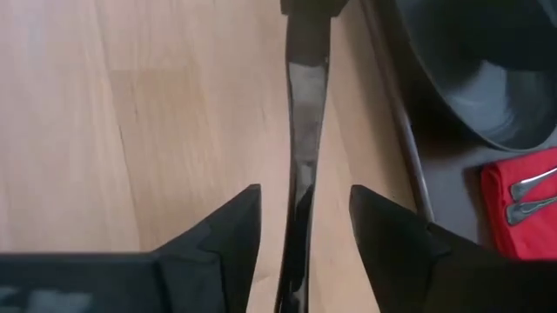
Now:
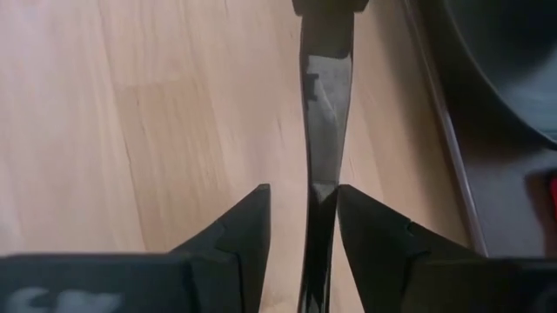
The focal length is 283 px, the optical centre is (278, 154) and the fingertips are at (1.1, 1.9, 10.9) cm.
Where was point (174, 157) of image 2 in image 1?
[167, 148]
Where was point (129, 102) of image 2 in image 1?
[125, 93]
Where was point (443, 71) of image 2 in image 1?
[401, 79]
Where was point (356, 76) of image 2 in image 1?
[330, 77]
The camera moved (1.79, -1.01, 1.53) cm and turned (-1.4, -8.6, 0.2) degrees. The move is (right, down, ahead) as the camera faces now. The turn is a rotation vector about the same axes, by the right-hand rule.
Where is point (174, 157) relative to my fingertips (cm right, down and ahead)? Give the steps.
Same point in image 1: (167, 148)
Lens distortion: small
With the camera's turn undone = (167, 148) rotated by (1.4, 8.6, -0.2) degrees = (214, 142)
Parallax in x = 214 - 174 = 40 px
Pixels from centre = 214 - 278 = -64 px
Depth = (focal length * move right - pixels from centre * move ahead) / parallax = (283 * 1.79 - (-64) * 1.53) / 40 = (506.57 - (-97.92)) / 40 = 604.49 / 40 = 15.1 cm
Right of the camera = (x - centre x) * depth / focal length = (174 - 278) * 15.1 / 283 = -5.5 cm
Down from the camera = (y - centre y) * depth / focal length = (157 - 154) * 15.1 / 283 = 0.2 cm
From the fingertips = (right, down, depth) - fingertips = (-5.5, 0.2, 15.1) - (1.1, 1.9, 10.9) = (-6.6, -1.7, 4.2) cm
Between the fingers? no
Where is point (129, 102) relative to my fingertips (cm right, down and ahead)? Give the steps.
Same point in image 1: (125, 93)
Lens distortion: small
With the camera's turn undone = (125, 93) rotated by (1.4, 8.6, -0.2) degrees = (175, 90)
Parallax in x = 175 - 129 = 46 px
Pixels from centre = 175 - 278 = -103 px
Depth = (focal length * move right - pixels from centre * move ahead) / parallax = (283 * 1.79 - (-103) * 1.53) / 46 = (506.57 - (-157.59)) / 46 = 664.16 / 46 = 14.4 cm
Right of the camera = (x - centre x) * depth / focal length = (129 - 278) * 14.4 / 283 = -7.6 cm
Down from the camera = (y - centre y) * depth / focal length = (102 - 154) * 14.4 / 283 = -2.6 cm
From the fingertips = (right, down, depth) - fingertips = (-7.6, -2.6, 14.4) - (1.1, 1.9, 10.9) = (-8.7, -4.5, 3.5) cm
Between the fingers? no
